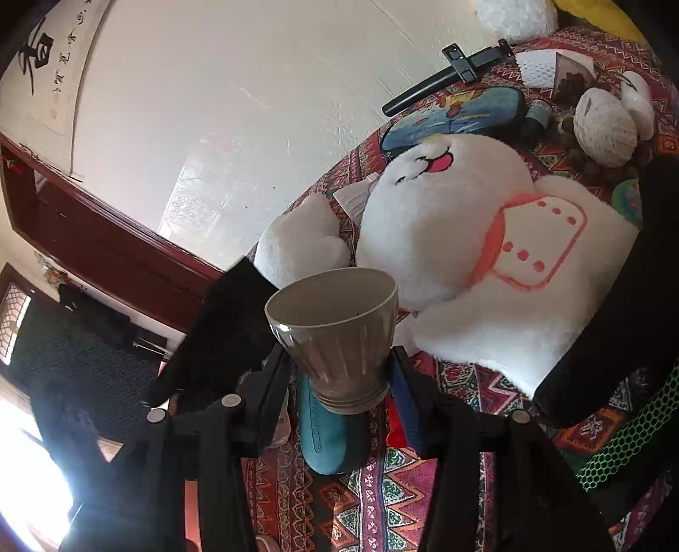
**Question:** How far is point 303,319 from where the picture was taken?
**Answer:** 5.2in

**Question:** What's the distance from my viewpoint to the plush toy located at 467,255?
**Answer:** 4.8in

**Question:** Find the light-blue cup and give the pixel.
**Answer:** Not in frame

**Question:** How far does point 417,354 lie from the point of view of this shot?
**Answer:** 7.5in

